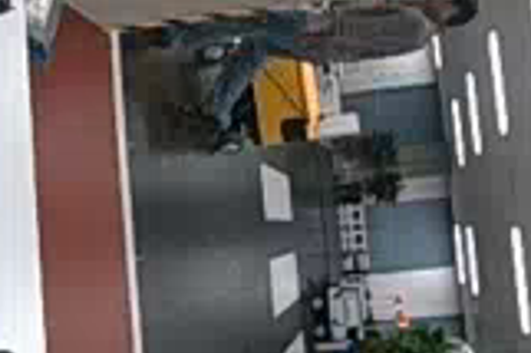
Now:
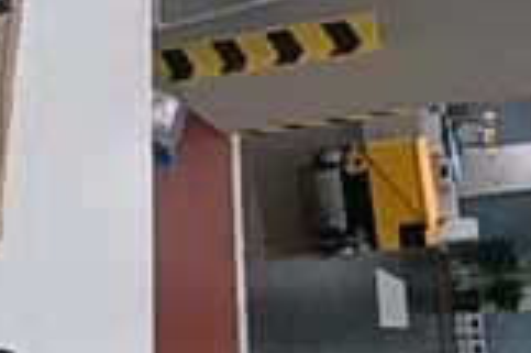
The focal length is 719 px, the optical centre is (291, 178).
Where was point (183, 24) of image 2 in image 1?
out of view
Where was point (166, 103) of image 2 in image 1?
out of view
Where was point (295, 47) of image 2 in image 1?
out of view
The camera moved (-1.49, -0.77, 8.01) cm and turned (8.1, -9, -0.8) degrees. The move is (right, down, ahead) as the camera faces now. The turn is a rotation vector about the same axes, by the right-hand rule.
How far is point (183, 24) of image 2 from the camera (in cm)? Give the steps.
Match in image 1: out of view, so can't triangulate
Estimated depth ≈ 236.9 cm
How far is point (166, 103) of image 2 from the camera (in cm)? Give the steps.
Match in image 1: out of view, so can't triangulate
Estimated depth ≈ 225.1 cm
